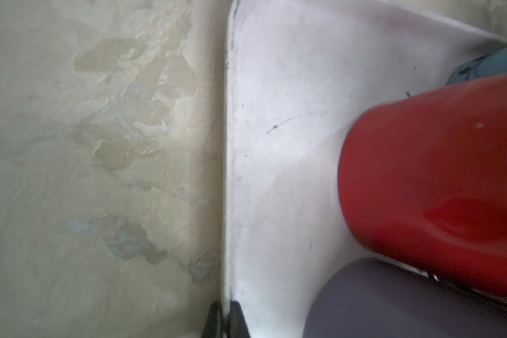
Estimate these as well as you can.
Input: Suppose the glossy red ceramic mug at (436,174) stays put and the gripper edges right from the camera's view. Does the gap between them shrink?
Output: yes
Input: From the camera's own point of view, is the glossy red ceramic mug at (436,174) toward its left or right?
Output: right
